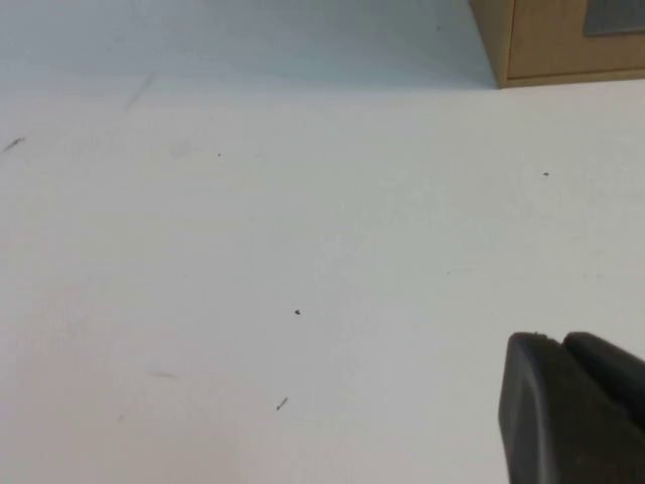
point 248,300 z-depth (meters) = 0.279
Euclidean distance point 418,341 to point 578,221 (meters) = 0.104
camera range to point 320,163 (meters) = 0.348
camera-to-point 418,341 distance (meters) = 0.254
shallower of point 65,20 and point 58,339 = point 58,339
